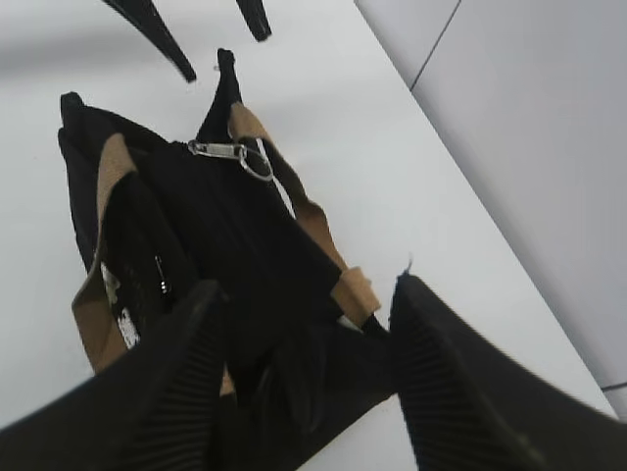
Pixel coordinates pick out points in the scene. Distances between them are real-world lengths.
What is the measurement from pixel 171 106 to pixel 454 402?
1.609 feet

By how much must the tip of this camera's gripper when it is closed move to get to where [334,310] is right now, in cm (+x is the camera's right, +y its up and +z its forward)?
(1.2, -2.7, 15.2)

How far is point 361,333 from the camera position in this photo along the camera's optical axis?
27.1 centimetres

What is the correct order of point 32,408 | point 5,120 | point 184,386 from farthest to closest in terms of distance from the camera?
1. point 5,120
2. point 32,408
3. point 184,386

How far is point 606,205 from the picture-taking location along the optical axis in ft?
1.396

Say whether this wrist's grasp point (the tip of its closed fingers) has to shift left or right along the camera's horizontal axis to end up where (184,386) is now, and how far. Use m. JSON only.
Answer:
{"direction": "left", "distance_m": 0.022}

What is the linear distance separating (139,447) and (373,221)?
0.435 m

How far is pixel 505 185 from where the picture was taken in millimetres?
523

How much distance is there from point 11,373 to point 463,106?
499 millimetres

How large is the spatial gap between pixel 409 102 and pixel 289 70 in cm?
14.7

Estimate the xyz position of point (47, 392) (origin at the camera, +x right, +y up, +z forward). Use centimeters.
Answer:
(-20.6, -13.5, 37.3)

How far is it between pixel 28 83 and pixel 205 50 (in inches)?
7.27

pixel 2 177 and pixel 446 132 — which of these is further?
pixel 446 132

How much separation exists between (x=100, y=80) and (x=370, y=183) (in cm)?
30.6

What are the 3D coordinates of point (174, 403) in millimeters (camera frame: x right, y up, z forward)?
(-23, -30, 79)

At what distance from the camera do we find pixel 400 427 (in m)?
0.402

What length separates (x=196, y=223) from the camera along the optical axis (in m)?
0.275

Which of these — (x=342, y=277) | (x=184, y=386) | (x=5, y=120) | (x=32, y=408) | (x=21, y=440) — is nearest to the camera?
(x=21, y=440)

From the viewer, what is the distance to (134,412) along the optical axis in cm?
6.6

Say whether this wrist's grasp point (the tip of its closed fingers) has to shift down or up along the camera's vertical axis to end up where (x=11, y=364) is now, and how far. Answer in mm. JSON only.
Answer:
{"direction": "down", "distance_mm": 89}

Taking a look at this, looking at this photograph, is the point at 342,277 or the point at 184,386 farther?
the point at 342,277

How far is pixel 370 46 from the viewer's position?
60.3 cm

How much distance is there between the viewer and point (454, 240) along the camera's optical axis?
494 millimetres

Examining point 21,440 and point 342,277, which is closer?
point 21,440

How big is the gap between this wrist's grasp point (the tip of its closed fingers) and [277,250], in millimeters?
157

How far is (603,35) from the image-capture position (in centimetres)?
37.9

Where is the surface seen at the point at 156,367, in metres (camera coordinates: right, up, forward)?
(-0.026, -0.024, 0.079)
